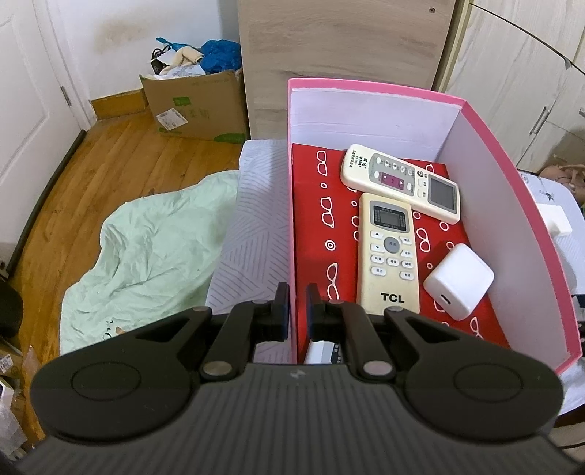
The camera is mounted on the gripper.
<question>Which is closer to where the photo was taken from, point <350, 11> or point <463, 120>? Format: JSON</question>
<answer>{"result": "point <463, 120>"}</answer>
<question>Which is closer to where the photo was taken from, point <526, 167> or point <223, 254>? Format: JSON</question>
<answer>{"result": "point <223, 254>"}</answer>
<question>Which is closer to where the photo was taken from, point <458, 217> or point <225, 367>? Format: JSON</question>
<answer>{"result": "point <225, 367>"}</answer>
